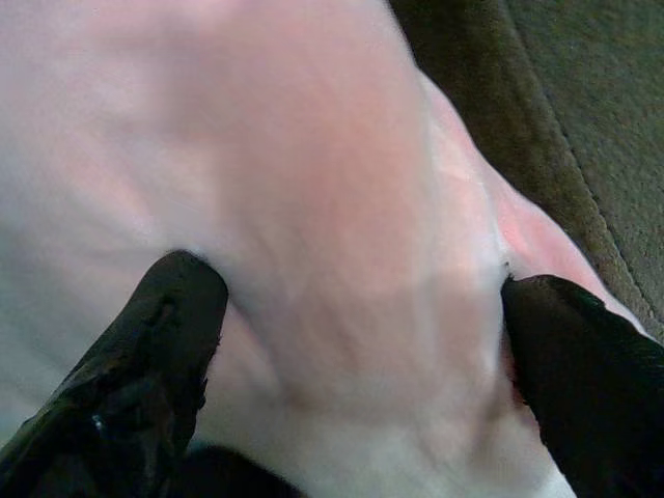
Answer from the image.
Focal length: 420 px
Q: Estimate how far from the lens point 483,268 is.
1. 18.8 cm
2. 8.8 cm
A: 2
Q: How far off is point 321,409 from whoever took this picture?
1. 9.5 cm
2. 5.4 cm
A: 1
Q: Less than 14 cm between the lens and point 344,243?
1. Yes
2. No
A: 1
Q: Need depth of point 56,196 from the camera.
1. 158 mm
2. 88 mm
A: 2
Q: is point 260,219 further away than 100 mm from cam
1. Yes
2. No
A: 2
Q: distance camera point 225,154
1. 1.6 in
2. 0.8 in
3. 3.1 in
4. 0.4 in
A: 3
